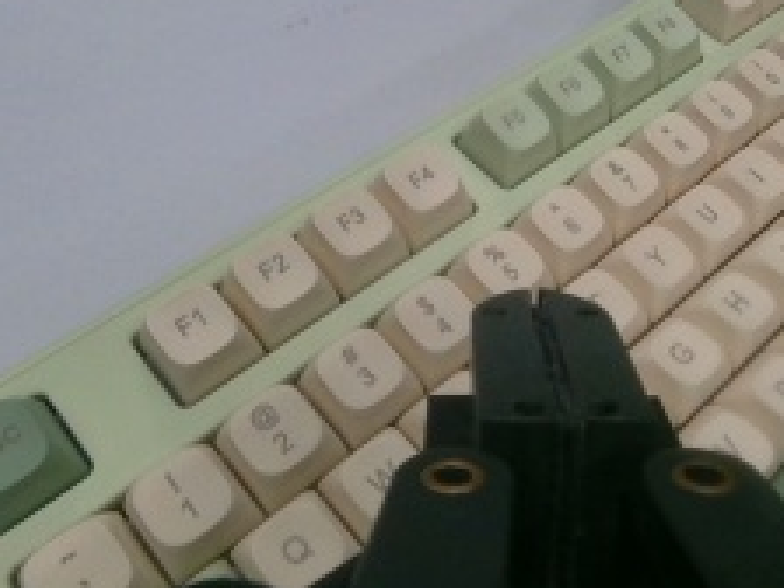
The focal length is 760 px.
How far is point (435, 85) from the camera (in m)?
0.240
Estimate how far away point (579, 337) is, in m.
0.087
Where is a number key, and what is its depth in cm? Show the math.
Position in the image: (386, 358)
Edge pixels: (333, 348), (390, 419)
Size in pixels = √((390 − 333)² + (419 − 348)²) = 91 px
Real size ≈ 1.7 cm
Depth = focal length × real size ÷ size in pixels = 760 × 1.7 ÷ 91 = 14.2 cm
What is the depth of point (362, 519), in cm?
13.1
